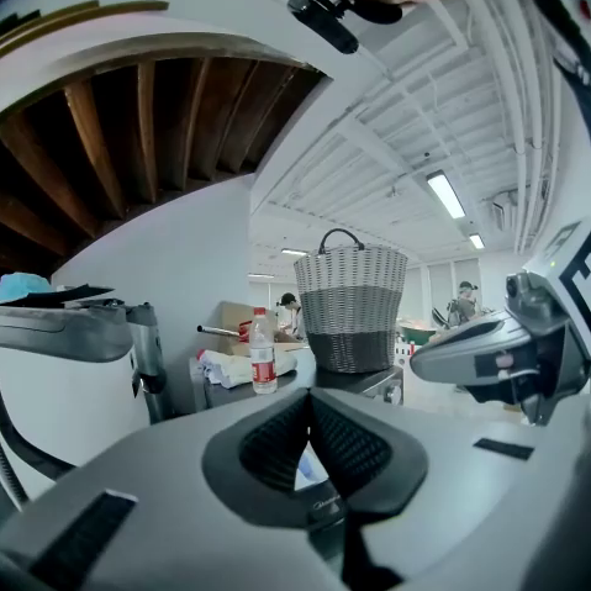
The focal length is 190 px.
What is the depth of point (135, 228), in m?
1.150
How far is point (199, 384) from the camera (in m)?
1.043
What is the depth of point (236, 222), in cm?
172.8
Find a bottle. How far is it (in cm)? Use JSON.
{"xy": [260, 334], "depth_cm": 45.7}
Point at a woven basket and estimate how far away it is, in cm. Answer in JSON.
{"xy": [348, 286], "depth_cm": 56.8}
